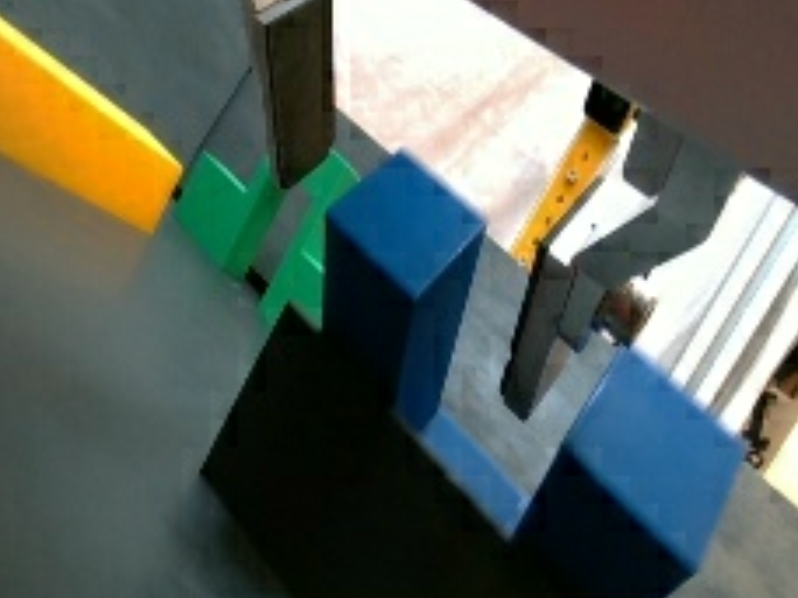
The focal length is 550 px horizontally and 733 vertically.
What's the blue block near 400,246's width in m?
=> 0.039 m.
